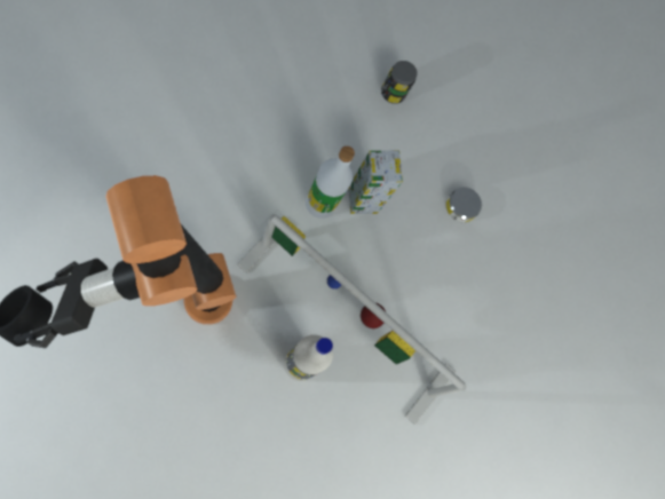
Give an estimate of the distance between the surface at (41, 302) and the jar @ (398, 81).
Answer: around 0.98 metres
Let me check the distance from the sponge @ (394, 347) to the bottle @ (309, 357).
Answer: around 0.20 metres
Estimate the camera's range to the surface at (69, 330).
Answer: around 1.03 metres
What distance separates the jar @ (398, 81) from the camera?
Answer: around 1.66 metres
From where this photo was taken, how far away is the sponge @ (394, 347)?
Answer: around 1.40 metres
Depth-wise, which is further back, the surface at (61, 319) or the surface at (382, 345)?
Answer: the surface at (382, 345)
